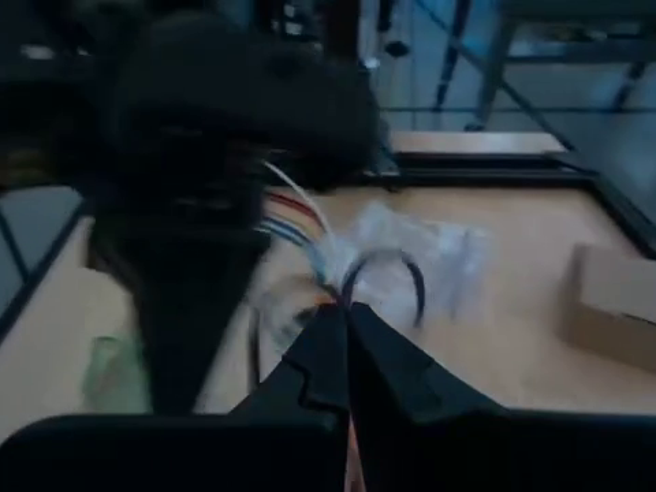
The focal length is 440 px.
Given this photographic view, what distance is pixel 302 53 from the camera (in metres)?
0.10

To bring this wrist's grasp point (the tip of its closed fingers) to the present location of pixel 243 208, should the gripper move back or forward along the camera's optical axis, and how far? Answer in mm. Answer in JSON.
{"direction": "forward", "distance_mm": 39}

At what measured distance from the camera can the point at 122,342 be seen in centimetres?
42.2

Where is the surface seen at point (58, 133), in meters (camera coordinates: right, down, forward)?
(-0.086, -0.036, 0.134)

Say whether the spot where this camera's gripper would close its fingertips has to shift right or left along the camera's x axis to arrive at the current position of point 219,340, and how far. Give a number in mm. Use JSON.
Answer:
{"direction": "left", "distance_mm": 41}

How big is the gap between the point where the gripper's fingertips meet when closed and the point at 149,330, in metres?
0.07

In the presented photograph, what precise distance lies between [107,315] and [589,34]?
104.23 inches

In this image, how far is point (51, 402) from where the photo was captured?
0.37 meters

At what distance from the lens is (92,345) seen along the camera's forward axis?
0.42 metres

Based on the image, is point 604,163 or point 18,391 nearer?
point 18,391

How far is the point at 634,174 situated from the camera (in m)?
2.20

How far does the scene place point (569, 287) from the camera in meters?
0.48

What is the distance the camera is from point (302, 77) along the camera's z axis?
10.1 centimetres

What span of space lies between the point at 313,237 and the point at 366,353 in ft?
1.59

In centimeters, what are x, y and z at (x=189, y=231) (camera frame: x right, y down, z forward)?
(-4.4, -0.5, 13.8)

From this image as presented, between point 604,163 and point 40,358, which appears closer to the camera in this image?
point 40,358

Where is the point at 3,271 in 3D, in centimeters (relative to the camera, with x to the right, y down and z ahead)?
(-112.7, 8.8, 144.9)

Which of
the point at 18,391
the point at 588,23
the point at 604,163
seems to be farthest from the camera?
the point at 604,163

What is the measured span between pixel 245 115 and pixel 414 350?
2.25 inches

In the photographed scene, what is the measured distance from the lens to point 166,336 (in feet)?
0.48

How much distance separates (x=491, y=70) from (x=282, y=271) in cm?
199.0

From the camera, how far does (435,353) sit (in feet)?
1.44

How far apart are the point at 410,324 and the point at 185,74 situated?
0.41 meters

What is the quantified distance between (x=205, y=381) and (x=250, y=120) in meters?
0.10

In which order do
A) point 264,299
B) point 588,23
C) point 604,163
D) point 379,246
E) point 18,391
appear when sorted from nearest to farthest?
1. point 18,391
2. point 264,299
3. point 379,246
4. point 588,23
5. point 604,163

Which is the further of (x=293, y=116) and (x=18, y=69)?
(x=18, y=69)

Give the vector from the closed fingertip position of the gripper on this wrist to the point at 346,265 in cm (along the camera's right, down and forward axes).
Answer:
(1.8, 0.4, 41.3)
